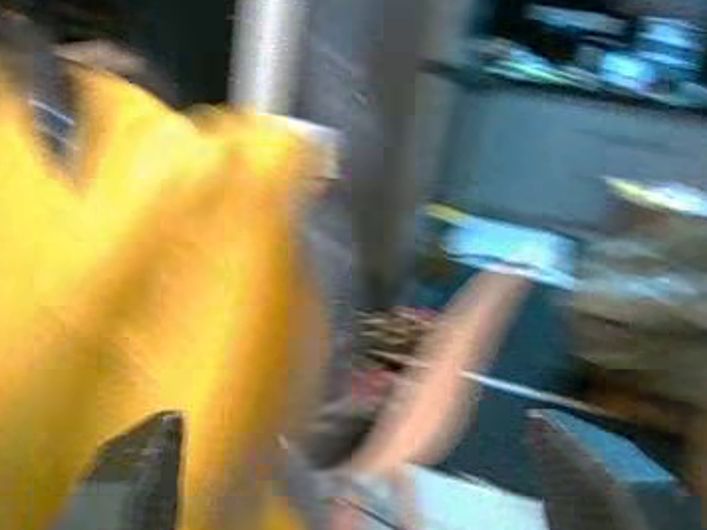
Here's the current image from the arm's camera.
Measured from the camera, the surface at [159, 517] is 9 centimeters away.
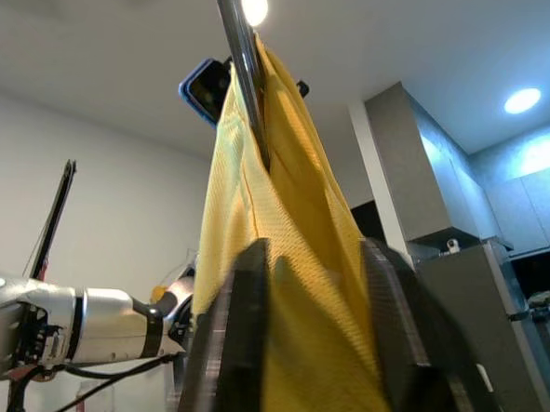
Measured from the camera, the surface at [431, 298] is 8 centimeters away.
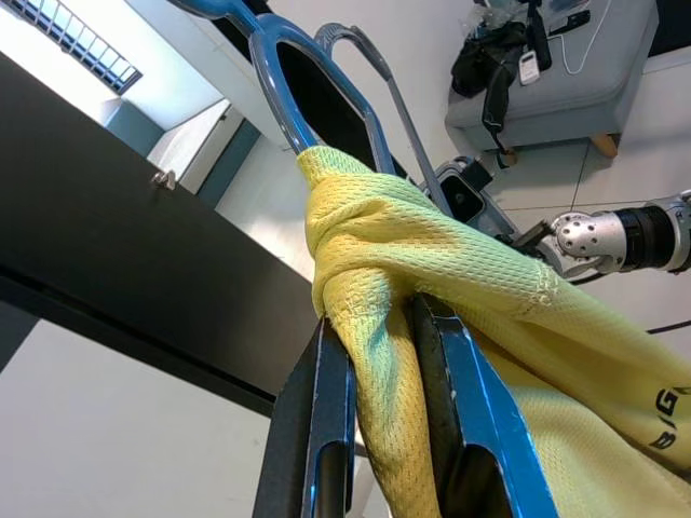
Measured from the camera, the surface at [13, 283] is 79 centimeters away.
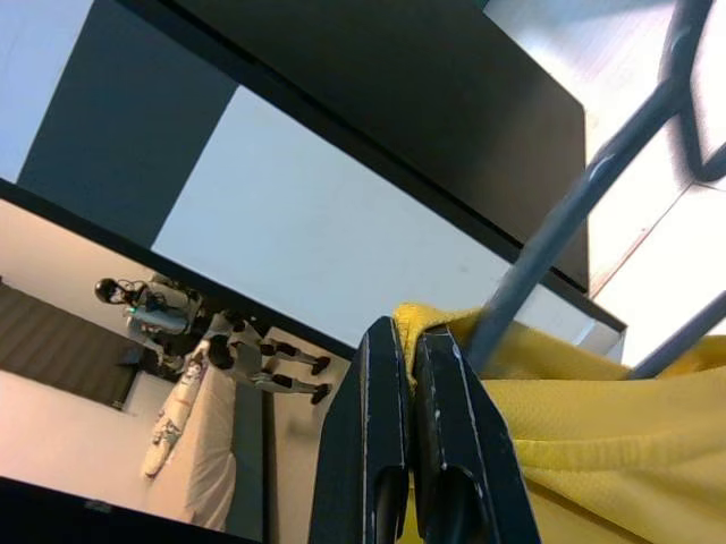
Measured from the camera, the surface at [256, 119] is 84 centimeters away.
